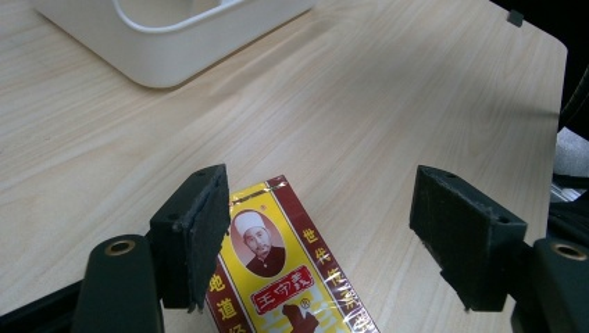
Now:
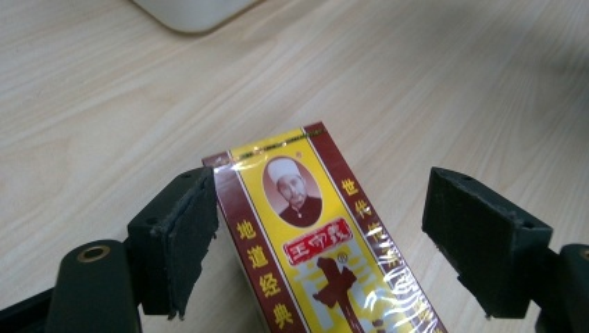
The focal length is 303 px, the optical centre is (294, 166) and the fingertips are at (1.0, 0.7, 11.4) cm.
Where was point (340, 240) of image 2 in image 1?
[303, 286]
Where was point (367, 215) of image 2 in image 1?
[326, 261]
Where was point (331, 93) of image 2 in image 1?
[291, 145]
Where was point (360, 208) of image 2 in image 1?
[320, 255]
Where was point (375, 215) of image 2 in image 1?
[334, 261]
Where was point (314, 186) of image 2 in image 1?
[278, 237]
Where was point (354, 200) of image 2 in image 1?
[315, 248]
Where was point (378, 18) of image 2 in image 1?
[333, 73]
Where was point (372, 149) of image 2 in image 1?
[331, 195]
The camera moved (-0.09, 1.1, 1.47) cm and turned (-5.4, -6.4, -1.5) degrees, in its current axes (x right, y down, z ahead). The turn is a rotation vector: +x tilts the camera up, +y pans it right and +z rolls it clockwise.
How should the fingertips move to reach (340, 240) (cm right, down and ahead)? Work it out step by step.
Same point in image 1: (303, 286)
Lens distortion: small
Without the rotation = (303, 286) rotated by (5.4, 6.4, 1.5) degrees = (334, 256)
Parallax in y = 256 - 240 = 16 px
Pixels from centre = 256 - 166 = 90 px
Depth = (focal length * move down - pixels from centre * move ahead) / parallax = (303 * 1.1 - 90 * 1.47) / 16 = (333.3 - 132.3) / 16 = 201 / 16 = 12.6 cm
Right of the camera = (x - centre x) * depth / focal length = (340 - 294) * 12.6 / 303 = 1.9 cm
Down from the camera = (y - centre y) * depth / focal length = (240 - 166) * 12.6 / 303 = 3.1 cm
From the fingertips = (right, down, depth) - fingertips = (1.9, 3.1, 12.6) - (1.0, 0.7, 11.4) = (0.9, 2.4, 1.2) cm
Between the fingers? no
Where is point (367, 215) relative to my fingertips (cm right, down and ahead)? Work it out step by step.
Same point in image 1: (326, 261)
Lens distortion: small
Without the rotation = (326, 261) rotated by (5.4, 6.4, 1.5) degrees = (357, 233)
Parallax in y = 233 - 215 = 18 px
Pixels from centre = 233 - 166 = 67 px
Depth = (focal length * move down - pixels from centre * move ahead) / parallax = (303 * 1.1 - 67 * 1.47) / 18 = (333.3 - 98.49) / 18 = 234.81 / 18 = 13.0 cm
Right of the camera = (x - centre x) * depth / focal length = (367 - 294) * 13.0 / 303 = 3.1 cm
Down from the camera = (y - centre y) * depth / focal length = (215 - 166) * 13.0 / 303 = 2.1 cm
From the fingertips = (right, down, depth) - fingertips = (3.1, 2.1, 13.0) - (1.0, 0.7, 11.4) = (2.1, 1.4, 1.6) cm
Between the fingers? no
